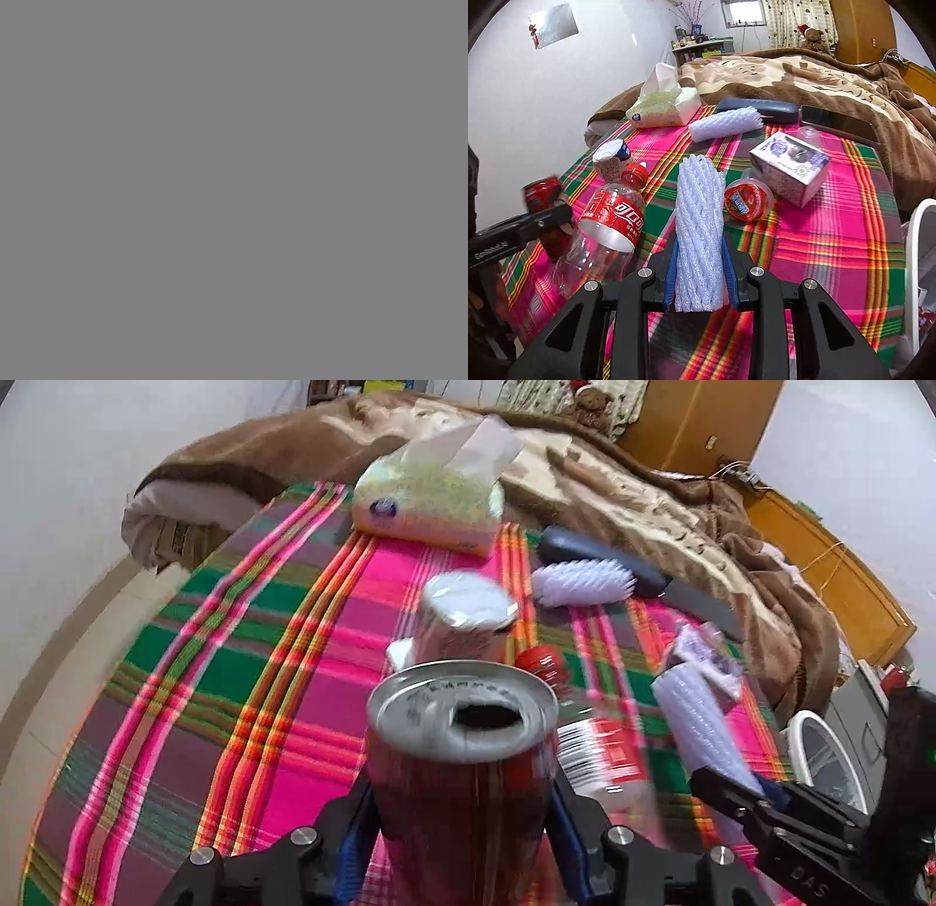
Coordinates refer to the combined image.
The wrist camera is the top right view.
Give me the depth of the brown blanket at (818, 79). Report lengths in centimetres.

56.5 centimetres

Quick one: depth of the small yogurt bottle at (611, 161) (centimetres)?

19.7 centimetres

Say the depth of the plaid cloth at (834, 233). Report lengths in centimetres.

12.5 centimetres

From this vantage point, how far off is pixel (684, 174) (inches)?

5.2 inches

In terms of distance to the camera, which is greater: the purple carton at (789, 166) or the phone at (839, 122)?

the phone

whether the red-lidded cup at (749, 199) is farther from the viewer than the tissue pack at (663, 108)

no

